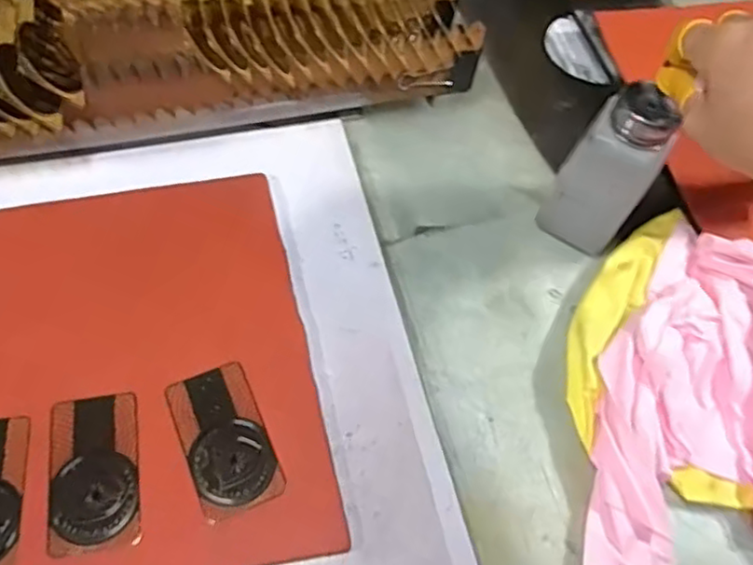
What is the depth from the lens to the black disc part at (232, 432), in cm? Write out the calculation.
Edge pixels: (198, 373), (251, 507)
Actual span parallel to the image plane ≈ 8.7 cm
Span in pixels = √((251 − 198)² + (507 − 373)²) = 144 px
Focal length ≈ 660 px
Depth = focal length × actual span ÷ span in pixels = 660 × 8.7 ÷ 144 = 39.9 cm
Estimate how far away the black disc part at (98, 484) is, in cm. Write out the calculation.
Edge pixels: (90, 396), (96, 550)
Actual span parallel to the image plane ≈ 8.9 cm
Span in pixels = √((96 − 90)² + (550 − 396)²) = 154 px
Depth = focal length × actual span ÷ span in pixels = 660 × 8.9 ÷ 154 = 38.1 cm
